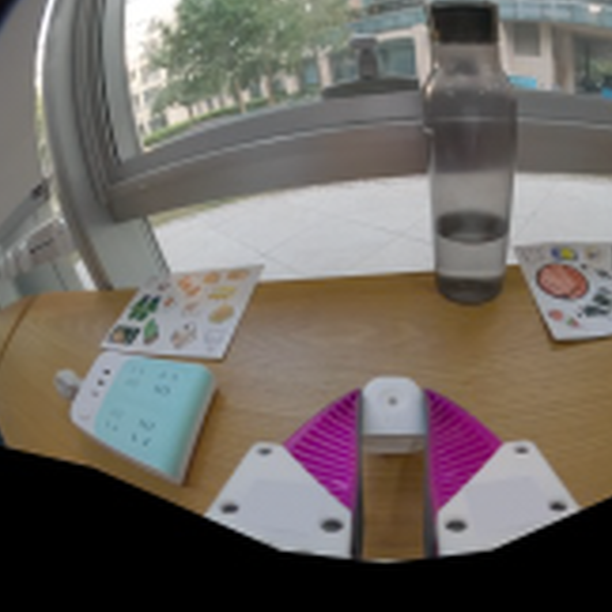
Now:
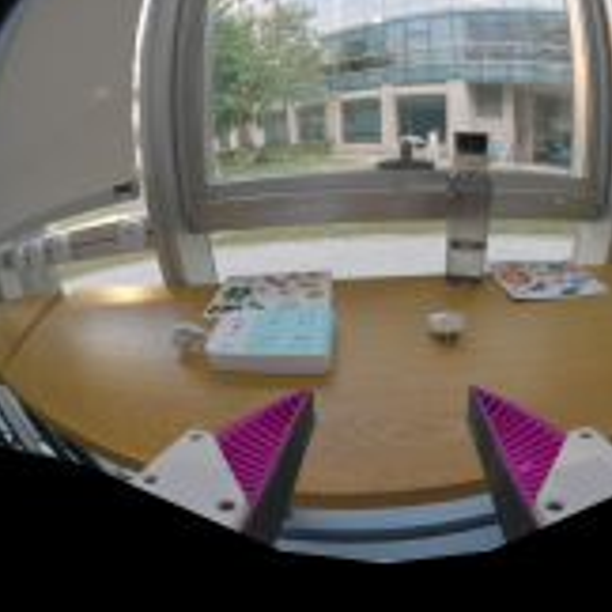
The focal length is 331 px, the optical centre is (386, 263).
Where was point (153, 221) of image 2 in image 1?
[67, 219]
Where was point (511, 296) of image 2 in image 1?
[550, 331]
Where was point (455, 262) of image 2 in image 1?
[448, 256]
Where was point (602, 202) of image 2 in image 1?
out of view
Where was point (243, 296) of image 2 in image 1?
[147, 313]
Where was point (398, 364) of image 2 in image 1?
hidden
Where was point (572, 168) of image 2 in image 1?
out of view
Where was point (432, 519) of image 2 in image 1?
hidden
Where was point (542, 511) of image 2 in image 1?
on the gripper
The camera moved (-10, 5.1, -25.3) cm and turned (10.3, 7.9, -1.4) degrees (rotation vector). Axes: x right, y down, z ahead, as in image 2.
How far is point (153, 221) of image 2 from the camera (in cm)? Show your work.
Same point in image 1: (67, 219)
Lens distortion: too large to triangulate
Depth by eye ≈ 51.1 cm
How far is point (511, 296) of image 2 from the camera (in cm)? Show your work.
Same point in image 1: (550, 331)
Lens distortion: too large to triangulate
Depth by eye ≈ 50.5 cm
